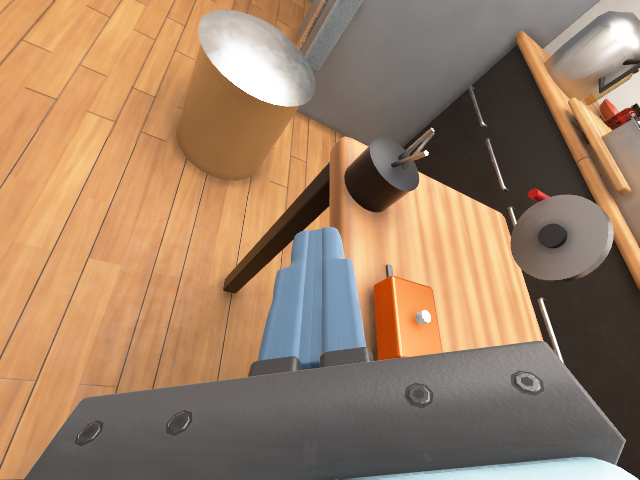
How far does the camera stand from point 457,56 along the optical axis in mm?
1542

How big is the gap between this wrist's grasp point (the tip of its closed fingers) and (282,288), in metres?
0.046

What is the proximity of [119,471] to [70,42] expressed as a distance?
174.7 centimetres

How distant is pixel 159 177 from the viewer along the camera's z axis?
1.242 meters

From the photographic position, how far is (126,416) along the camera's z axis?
6.4 cm

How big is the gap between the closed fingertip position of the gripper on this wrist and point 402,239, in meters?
0.445

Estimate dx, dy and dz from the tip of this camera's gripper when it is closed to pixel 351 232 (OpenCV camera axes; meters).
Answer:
(0.049, -0.019, 0.365)

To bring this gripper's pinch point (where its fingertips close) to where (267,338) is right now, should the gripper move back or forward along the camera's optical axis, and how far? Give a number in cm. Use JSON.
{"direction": "back", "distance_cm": 6.3}

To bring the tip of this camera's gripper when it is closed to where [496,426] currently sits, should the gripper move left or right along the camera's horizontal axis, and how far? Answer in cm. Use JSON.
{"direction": "right", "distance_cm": 2.6}

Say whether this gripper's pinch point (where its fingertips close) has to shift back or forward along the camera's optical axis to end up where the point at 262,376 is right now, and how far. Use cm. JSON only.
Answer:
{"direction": "back", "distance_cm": 8.7}

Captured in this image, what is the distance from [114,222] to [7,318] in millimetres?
374

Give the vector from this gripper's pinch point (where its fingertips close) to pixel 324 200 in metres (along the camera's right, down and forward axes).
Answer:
(0.009, -0.092, 0.557)

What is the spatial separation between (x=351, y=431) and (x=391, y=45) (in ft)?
5.719

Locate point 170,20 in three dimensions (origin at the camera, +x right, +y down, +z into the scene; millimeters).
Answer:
(-734, -1077, 1630)

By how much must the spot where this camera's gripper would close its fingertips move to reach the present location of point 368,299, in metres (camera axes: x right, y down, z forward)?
(0.069, 0.078, 0.322)

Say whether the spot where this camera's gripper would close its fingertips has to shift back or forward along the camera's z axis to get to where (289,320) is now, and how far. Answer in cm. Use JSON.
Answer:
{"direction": "back", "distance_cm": 5.9}

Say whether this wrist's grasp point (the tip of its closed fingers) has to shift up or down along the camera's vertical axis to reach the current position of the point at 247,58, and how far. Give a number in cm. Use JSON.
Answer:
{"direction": "up", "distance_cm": 56.1}

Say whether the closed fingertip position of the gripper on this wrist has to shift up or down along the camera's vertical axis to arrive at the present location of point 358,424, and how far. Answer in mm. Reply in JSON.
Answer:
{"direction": "down", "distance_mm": 23}

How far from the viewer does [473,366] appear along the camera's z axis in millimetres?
60

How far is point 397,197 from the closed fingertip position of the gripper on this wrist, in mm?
407
